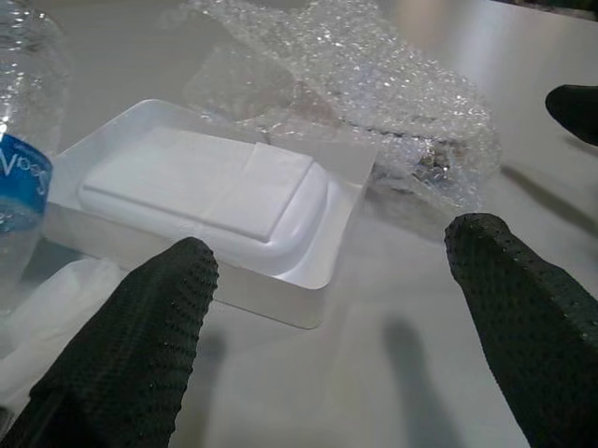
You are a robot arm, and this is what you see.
- So which is further, the foam container seen at (215, 186) or the point at (15, 196)?
- the foam container seen at (215, 186)
- How far away does the point at (538, 432) sit from the point where this was shot?
- 6.5 centimeters
- Depth to the point at (286, 138), please.
- 21.5 centimeters
- Work out whether the point at (43, 184) or the point at (453, 199) is the more distant one.
- the point at (453, 199)
- Given the point at (344, 429) and the point at (281, 143), return the one farther from the camera.
- the point at (281, 143)
- How far is the foam container seen at (215, 186) away from the point at (344, 429)?
- 11.6 centimeters
- Compute the norm of the vector from the point at (453, 199) to the point at (281, 143).
- 10.4 centimeters
- how far apart the point at (538, 432) and the point at (286, 138)
- 17.8 centimeters
